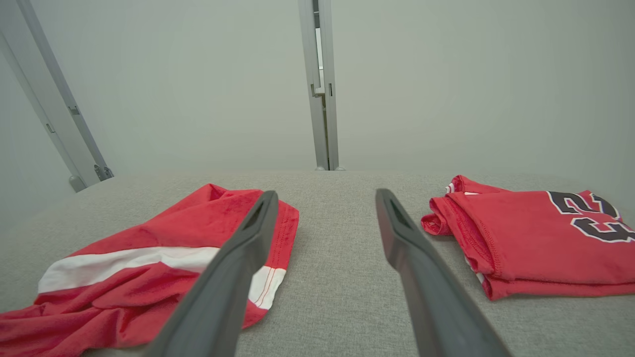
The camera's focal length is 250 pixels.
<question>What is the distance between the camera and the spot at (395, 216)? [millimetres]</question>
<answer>Roughly 91 millimetres.</answer>
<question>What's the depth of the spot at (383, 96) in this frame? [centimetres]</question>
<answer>The spot at (383, 96) sits about 68.5 centimetres away.</answer>
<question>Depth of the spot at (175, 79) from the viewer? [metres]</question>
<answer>Its depth is about 0.813 metres.</answer>
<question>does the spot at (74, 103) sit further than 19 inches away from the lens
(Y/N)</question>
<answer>Y.</answer>
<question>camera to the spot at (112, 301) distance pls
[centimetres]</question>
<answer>That's 21.7 centimetres.</answer>
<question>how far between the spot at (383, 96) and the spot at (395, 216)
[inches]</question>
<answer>It's about 26.0 inches.</answer>
